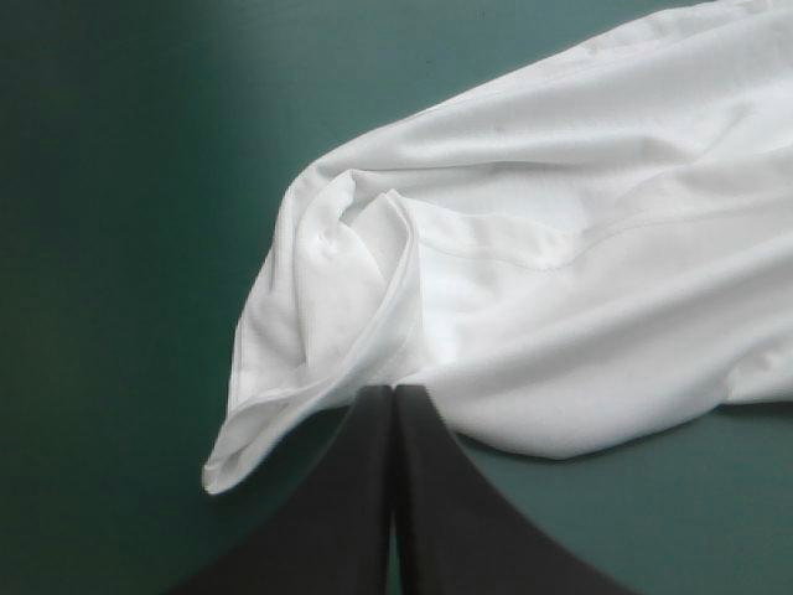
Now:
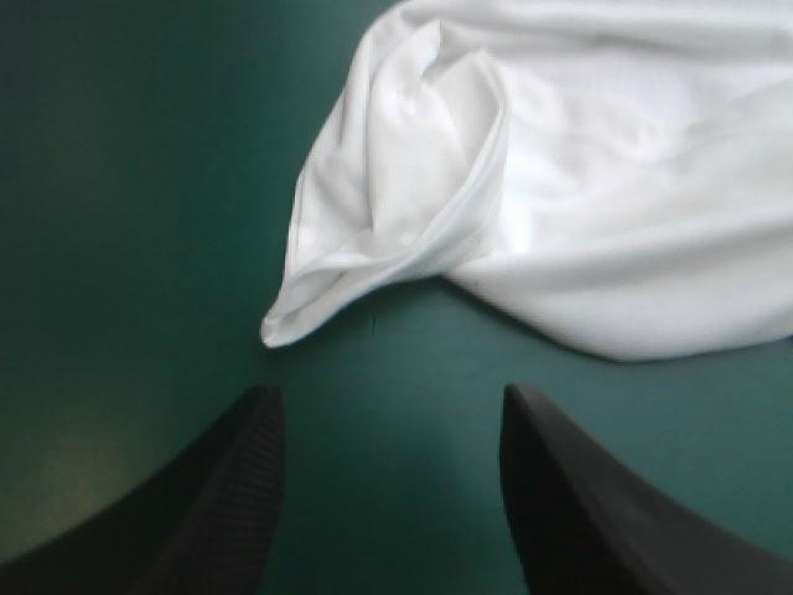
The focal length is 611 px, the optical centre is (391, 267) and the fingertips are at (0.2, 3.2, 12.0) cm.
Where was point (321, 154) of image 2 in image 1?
[255, 300]
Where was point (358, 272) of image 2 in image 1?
[291, 401]
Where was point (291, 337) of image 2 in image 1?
[233, 481]
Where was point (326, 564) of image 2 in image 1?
out of view
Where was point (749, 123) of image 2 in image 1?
[629, 219]
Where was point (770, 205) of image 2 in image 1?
[661, 286]
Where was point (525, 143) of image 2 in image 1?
[440, 266]
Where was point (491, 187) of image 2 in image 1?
[409, 306]
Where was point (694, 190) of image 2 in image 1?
[593, 284]
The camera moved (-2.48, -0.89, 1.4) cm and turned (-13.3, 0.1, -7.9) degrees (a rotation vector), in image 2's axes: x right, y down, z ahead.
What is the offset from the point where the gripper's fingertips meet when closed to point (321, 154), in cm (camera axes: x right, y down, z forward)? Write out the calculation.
In image 1: (255, 300)
Lens distortion: small
With the camera's turn undone = (255, 300) rotated by (13.3, -0.1, 7.9) degrees = (258, 138)
Disparity in x = 258 - 321 = -63 px
Pixels from centre = 258 - 391 = -133 px
Depth = (focal length * move right - pixels from centre * move ahead) / disparity = (611 * (-2.48) - (-133) * 1.4) / (-63) = (-1515.28 - (-186.2)) / (-63) = -1329.08 / (-63) = 21.1 cm
Right of the camera = (x - centre x) * depth / focal length = (321 - 391) * 21.1 / 611 = -2.4 cm
Down from the camera = (y - centre y) * depth / focal length = (154 - 267) * 21.1 / 611 = -3.9 cm
Offset = (right, down, depth) - fingertips = (-2.4, -3.9, 21.1) - (0.2, 3.2, 12.0) = (-2.6, -7.1, 9.1) cm
Would closing now pinch that exact spot? no
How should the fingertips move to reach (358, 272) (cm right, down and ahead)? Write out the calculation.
In image 1: (291, 401)
Lens distortion: small
With the camera's turn undone = (291, 401) rotated by (13.3, -0.1, 7.9) degrees = (285, 243)
Disparity in x = 285 - 358 = -73 px
Pixels from centre = 285 - 391 = -106 px
Depth = (focal length * move right - pixels from centre * move ahead) / disparity = (611 * (-2.48) - (-106) * 1.4) / (-73) = (-1515.28 - (-148.4)) / (-73) = -1366.88 / (-73) = 18.7 cm
Right of the camera = (x - centre x) * depth / focal length = (358 - 391) * 18.7 / 611 = -1.0 cm
Down from the camera = (y - centre y) * depth / focal length = (272 - 267) * 18.7 / 611 = 0.2 cm
Offset = (right, down, depth) - fingertips = (-1.0, 0.2, 18.7) - (0.2, 3.2, 12.0) = (-1.2, -3.0, 6.7) cm
Would closing now pinch that exact spot? no
